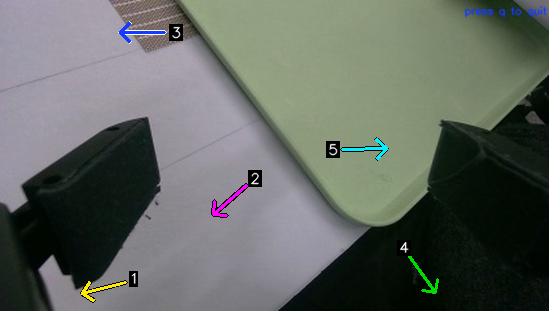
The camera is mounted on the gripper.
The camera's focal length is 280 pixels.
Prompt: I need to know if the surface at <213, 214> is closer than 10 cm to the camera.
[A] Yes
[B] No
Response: B

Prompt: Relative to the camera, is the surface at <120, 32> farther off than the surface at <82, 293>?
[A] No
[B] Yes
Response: B

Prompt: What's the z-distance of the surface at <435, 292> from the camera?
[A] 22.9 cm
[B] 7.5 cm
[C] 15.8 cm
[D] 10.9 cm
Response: A

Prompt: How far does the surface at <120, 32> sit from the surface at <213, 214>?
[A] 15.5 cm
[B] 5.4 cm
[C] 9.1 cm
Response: A

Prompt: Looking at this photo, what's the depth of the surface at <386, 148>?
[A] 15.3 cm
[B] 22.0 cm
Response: B

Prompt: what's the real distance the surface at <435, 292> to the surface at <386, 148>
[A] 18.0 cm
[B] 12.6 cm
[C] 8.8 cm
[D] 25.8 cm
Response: B

